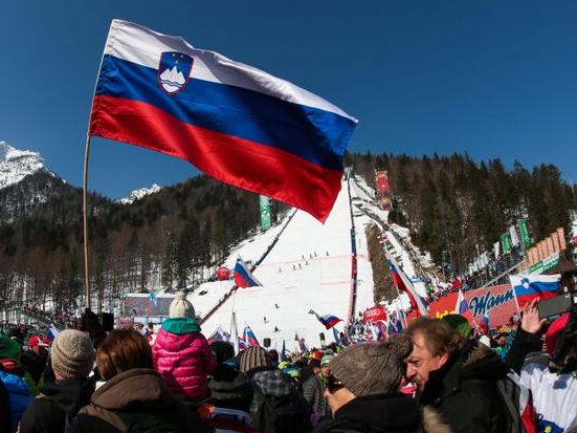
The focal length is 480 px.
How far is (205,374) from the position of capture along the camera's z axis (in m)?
2.91

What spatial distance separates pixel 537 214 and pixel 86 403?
6869 centimetres

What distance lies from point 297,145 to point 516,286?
842cm

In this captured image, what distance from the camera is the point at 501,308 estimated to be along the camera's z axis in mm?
19869

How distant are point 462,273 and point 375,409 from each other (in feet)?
218

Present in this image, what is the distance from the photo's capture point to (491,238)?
215 feet

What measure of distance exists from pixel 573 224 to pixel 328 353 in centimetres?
7619

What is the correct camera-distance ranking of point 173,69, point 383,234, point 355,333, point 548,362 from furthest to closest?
point 383,234, point 355,333, point 173,69, point 548,362

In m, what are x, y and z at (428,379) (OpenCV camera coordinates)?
(0.81, 0.95, 3.06)

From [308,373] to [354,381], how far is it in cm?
408

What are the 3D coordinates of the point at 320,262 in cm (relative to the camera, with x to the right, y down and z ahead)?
(360, 544, 6001)

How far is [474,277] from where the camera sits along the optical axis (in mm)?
51046

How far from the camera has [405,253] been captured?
65043 mm

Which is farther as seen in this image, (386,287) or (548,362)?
(386,287)

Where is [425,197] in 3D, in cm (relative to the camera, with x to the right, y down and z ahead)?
(1930, -291, 7356)

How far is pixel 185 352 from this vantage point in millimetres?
2874

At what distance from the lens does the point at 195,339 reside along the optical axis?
9.68ft

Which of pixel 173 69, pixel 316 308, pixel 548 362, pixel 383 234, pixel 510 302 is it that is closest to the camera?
pixel 548 362

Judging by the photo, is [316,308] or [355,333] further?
[316,308]

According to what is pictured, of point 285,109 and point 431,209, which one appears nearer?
point 285,109

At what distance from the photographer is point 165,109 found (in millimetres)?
5450

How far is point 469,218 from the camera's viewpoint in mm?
70619

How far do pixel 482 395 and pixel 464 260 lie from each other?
67048 millimetres
